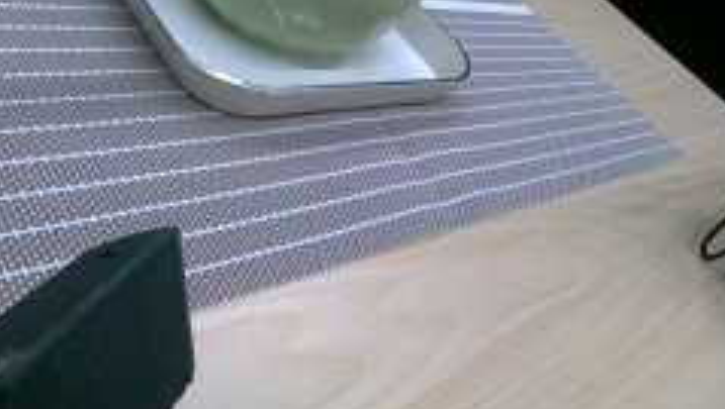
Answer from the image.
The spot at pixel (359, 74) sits 0.303 metres from the camera.
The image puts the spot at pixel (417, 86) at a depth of 0.290 metres.
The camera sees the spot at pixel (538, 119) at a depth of 0.351 metres.
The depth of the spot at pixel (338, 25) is 0.266 metres.
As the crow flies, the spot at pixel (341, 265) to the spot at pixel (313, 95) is 0.075 metres.
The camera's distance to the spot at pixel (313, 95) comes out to 0.259 metres.
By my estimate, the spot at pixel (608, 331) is 0.247 metres from the camera.
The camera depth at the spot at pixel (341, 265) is 0.219 metres.
